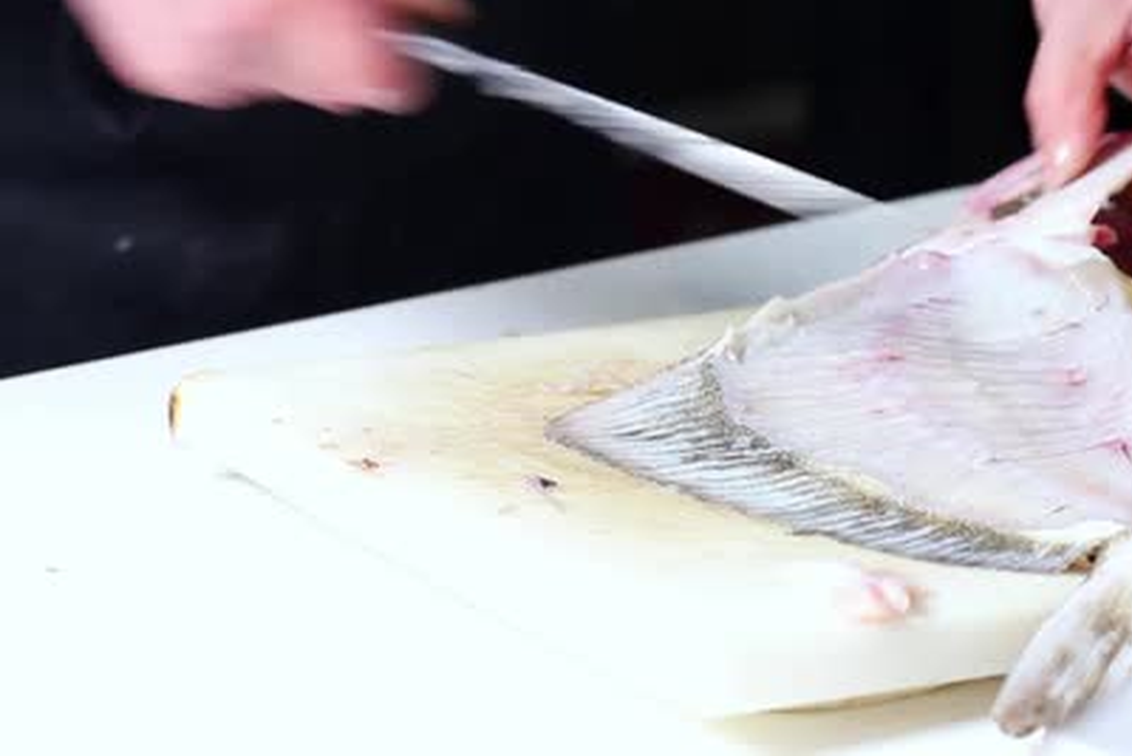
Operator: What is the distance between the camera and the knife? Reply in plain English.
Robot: Close to 1.40 meters.
